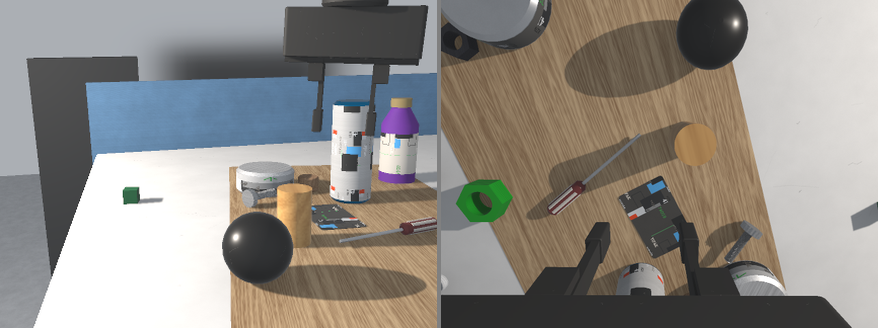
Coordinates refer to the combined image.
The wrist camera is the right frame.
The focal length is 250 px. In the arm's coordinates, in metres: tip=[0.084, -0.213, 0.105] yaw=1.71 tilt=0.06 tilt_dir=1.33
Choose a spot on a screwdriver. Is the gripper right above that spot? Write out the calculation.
Screwdriver: pixel (580, 186)
Where the gripper would land: (645, 185)
Offset right in the picture ≈ -0.067 m
Offset up in the picture ≈ 0.003 m
Picture right, in the arm's axes = (cos(yaw), sin(yaw)) = (cos(1.71), sin(1.71)) = (-0.139, 0.990)
Picture up, in the arm's axes = (-sin(yaw), cos(yaw)) = (-0.990, -0.139)
Move = offset right × picture right + offset up × picture up = -0.067 × (-0.139, 0.990) + 0.003 × (-0.990, -0.139) = (0.006, -0.067) m
Target = tip + move = (0.084, -0.213) + (0.006, -0.067) = (0.090, -0.280) m
Length of the move = √(0.006² + (-0.067)²) = 0.067 m
Lined up (within 0.02 m)? 0.067 ≥ 0.02, so no
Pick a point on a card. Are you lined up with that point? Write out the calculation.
Card: pixel (654, 215)
Where the gripper would land: (645, 185)
Offset right in the picture ≈ 0.010 m
Offset up in the picture ≈ -0.035 m
Picture right, in the arm's axes = (cos(yaw), sin(yaw)) = (cos(1.71), sin(1.71)) = (-0.139, 0.990)
Picture up, in the arm's axes = (-sin(yaw), cos(yaw)) = (-0.990, -0.139)
Move = offset right × picture right + offset up × picture up = 0.010 × (-0.139, 0.990) + (-0.035) × (-0.990, -0.139) = (0.033, 0.015) m
Target = tip + move = (0.084, -0.213) + (0.033, 0.015) = (0.117, -0.198) m
Length of the move = √(0.033² + 0.015²) = 0.036 m
Lined up (within 0.02 m)? 0.036 ≥ 0.02, so no
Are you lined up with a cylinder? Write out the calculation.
Cylinder: pixel (692, 143)
Where the gripper would land: (645, 185)
Offset right in the picture ≈ 0.040 m
Offset up in the picture ≈ 0.053 m
Picture right, in the arm's axes = (cos(yaw), sin(yaw)) = (cos(1.71), sin(1.71)) = (-0.139, 0.990)
Picture up, in the arm's axes = (-sin(yaw), cos(yaw)) = (-0.990, -0.139)
Move = offset right × picture right + offset up × picture up = 0.040 × (-0.139, 0.990) + 0.053 × (-0.990, -0.139) = (-0.058, 0.032) m
Target = tip + move = (0.084, -0.213) + (-0.058, 0.032) = (0.026, -0.181) m
Length of the move = √((-0.058)² + 0.032²) = 0.066 m
Lined up (within 0.02 m)? 0.066 ≥ 0.02, so no
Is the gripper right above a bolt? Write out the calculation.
Bolt: pixel (743, 240)
Where the gripper would land: (645, 185)
Offset right in the picture ≈ 0.108 m
Offset up in the picture ≈ -0.061 m
Picture right, in the arm's axes = (cos(yaw), sin(yaw)) = (cos(1.71), sin(1.71)) = (-0.139, 0.990)
Picture up, in the arm's axes = (-sin(yaw), cos(yaw)) = (-0.990, -0.139)
Move = offset right × picture right + offset up × picture up = 0.108 × (-0.139, 0.990) + (-0.061) × (-0.990, -0.139) = (0.045, 0.115) m
Target = tip + move = (0.084, -0.213) + (0.045, 0.115) = (0.129, -0.098) m
Length of the move = √(0.045² + 0.115²) = 0.123 m
Lined up (within 0.02 m)? 0.123 ≥ 0.02, so no
